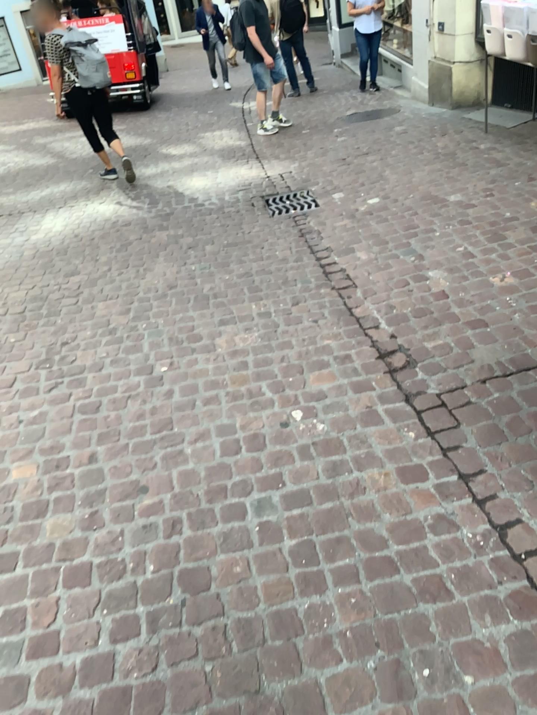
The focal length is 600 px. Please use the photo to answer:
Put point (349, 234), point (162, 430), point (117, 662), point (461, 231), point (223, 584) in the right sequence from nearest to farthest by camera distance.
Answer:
point (117, 662)
point (223, 584)
point (162, 430)
point (461, 231)
point (349, 234)

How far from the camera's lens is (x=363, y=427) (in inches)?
86.5

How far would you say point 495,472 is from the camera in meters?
1.92

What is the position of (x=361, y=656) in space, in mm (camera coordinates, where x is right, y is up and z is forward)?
(230, -754, 1469)

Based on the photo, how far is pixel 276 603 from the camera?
1.62m

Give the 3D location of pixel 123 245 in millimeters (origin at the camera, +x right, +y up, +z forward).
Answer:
(-979, 707, 4062)

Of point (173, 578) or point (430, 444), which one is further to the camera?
point (430, 444)

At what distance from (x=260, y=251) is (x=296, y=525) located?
2215mm

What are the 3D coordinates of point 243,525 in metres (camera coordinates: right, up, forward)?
(-0.07, -0.55, 1.87)

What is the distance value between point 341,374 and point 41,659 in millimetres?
1479

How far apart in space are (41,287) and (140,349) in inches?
44.9

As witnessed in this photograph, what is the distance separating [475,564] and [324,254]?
2260 mm

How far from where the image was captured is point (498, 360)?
2.39m

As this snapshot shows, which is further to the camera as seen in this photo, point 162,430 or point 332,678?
point 162,430

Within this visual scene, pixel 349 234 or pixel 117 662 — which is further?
pixel 349 234

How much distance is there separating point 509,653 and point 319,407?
109 centimetres

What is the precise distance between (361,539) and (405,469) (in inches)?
13.0

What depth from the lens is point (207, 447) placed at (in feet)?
7.23

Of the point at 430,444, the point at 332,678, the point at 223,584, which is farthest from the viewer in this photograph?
the point at 430,444

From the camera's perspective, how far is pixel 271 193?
15.4 ft

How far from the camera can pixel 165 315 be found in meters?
3.12

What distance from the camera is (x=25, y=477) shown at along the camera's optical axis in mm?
2154

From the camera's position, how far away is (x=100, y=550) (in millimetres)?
1837
